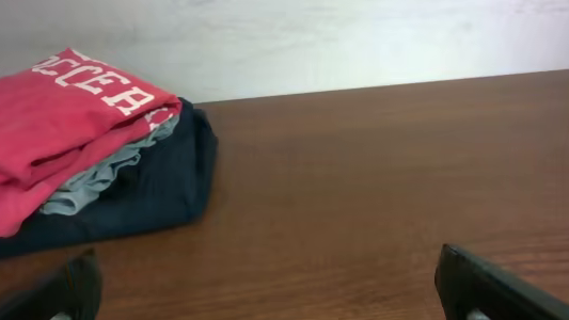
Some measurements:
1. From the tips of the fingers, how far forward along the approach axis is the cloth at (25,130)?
Roughly 20 centimetres.
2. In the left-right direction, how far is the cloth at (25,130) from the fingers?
Left 21 centimetres.
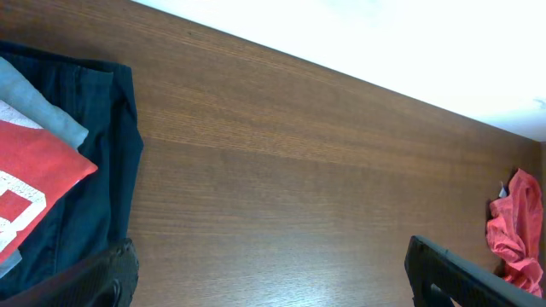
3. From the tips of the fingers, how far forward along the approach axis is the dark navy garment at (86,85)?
Roughly 16 centimetres.
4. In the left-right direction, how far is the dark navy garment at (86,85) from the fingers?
Left 16 centimetres.
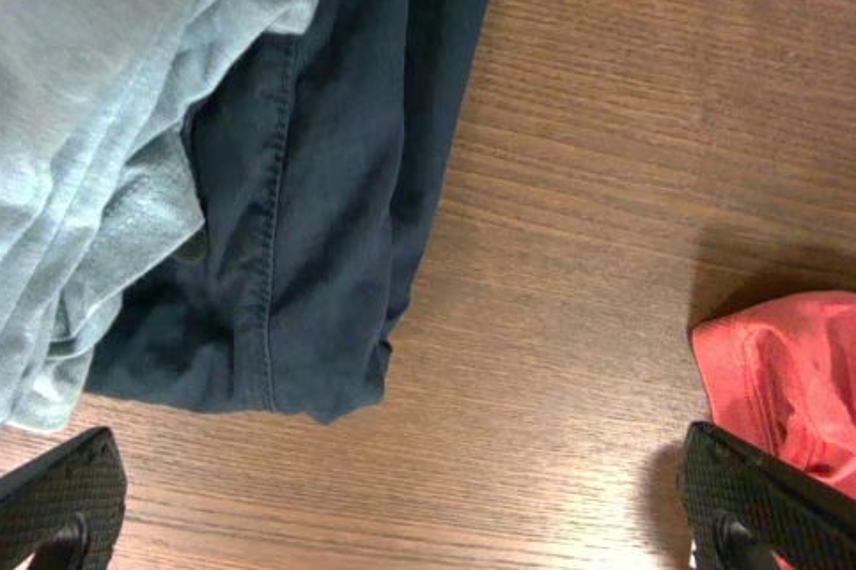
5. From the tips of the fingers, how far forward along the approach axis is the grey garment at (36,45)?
Roughly 6 centimetres.
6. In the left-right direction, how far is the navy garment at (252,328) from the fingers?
Left 5 centimetres.
